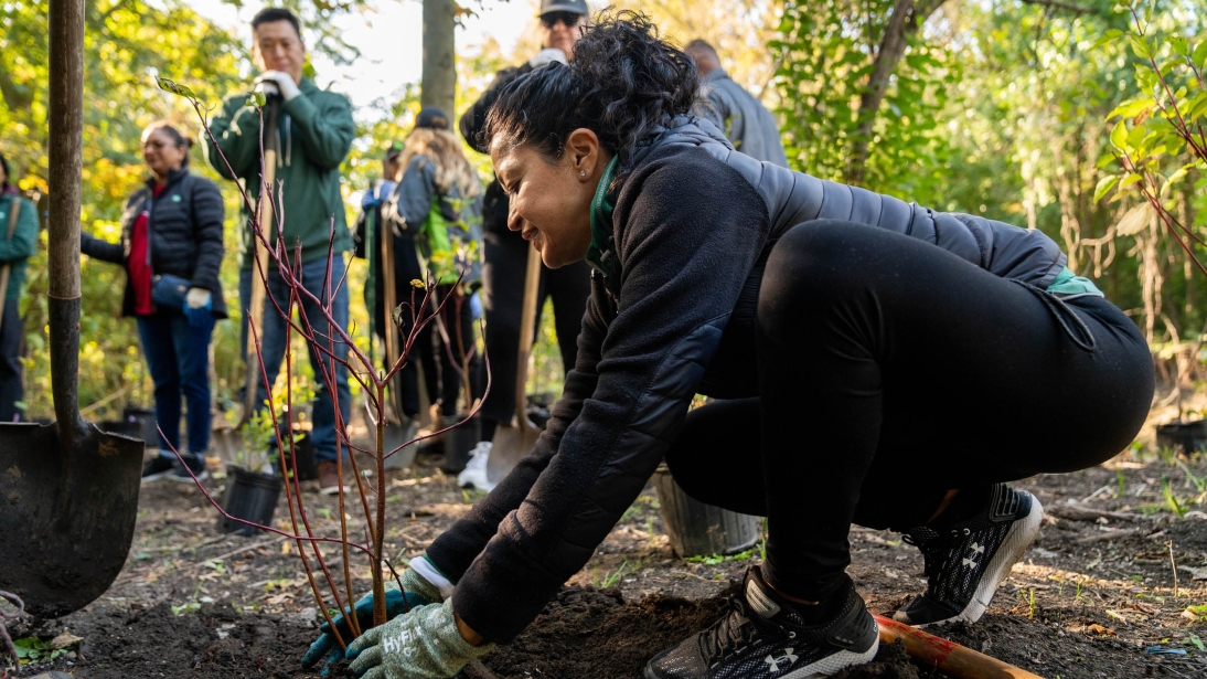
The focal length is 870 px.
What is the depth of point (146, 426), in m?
6.684
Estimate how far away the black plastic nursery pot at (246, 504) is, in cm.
342.6
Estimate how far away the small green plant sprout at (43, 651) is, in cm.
186.6
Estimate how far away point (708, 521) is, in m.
2.572
